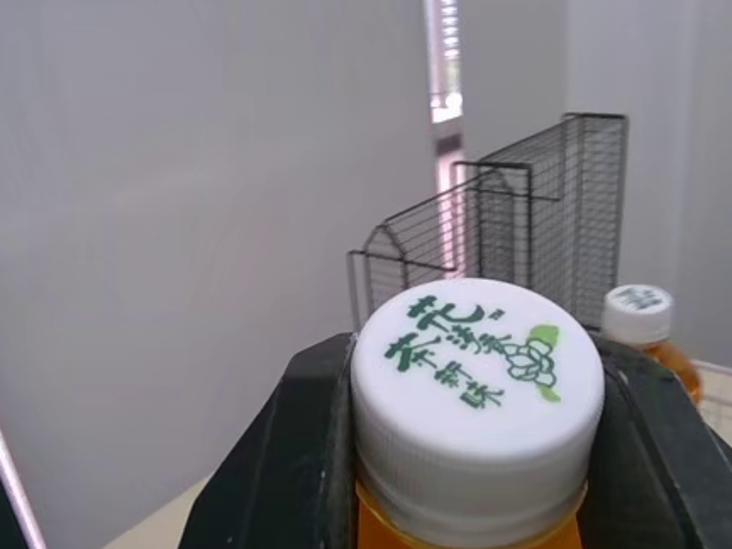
Which object lies further away from the lens, pixel (327, 380) or pixel (143, 161)?
(a) pixel (327, 380)
(b) pixel (143, 161)
(b) pixel (143, 161)
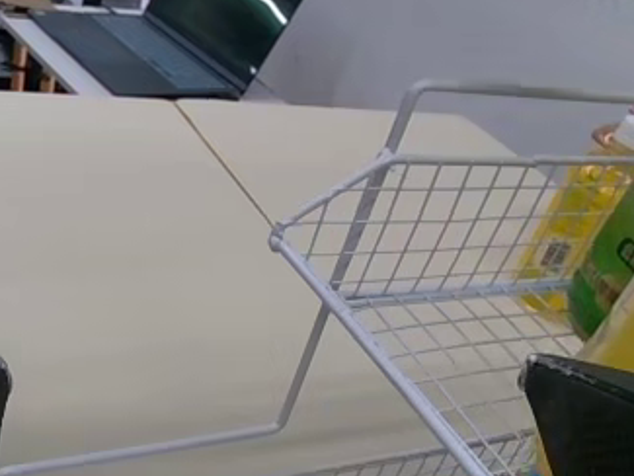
Which object lies further away from the lens, pixel (258, 201) or pixel (549, 416)?
(a) pixel (258, 201)
(b) pixel (549, 416)
(a) pixel (258, 201)
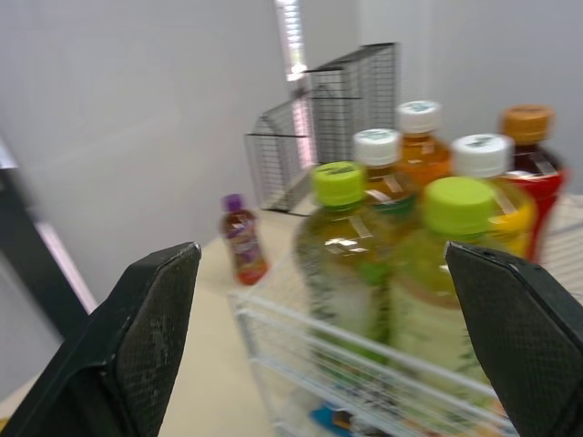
Which object lies further away from the lens, pixel (311, 269) or pixel (407, 107)?
(a) pixel (407, 107)
(b) pixel (311, 269)
(a) pixel (407, 107)
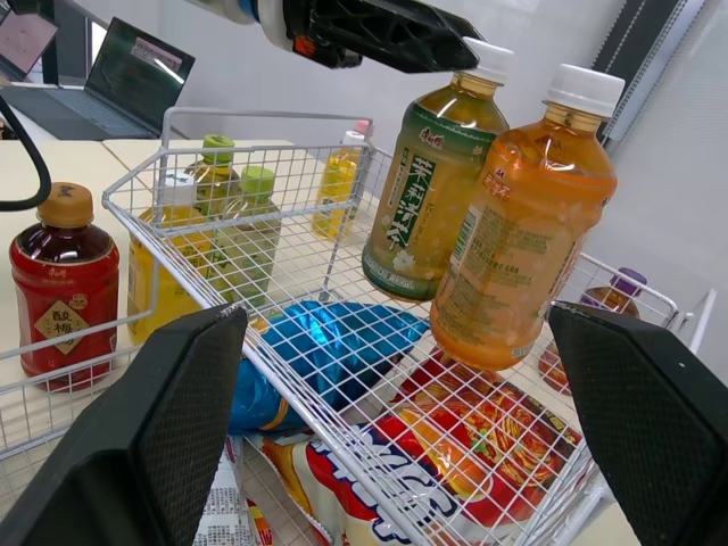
Which object lies further away from the lens, pixel (501, 146) or pixel (670, 110)?
(a) pixel (501, 146)
(b) pixel (670, 110)
(b) pixel (670, 110)
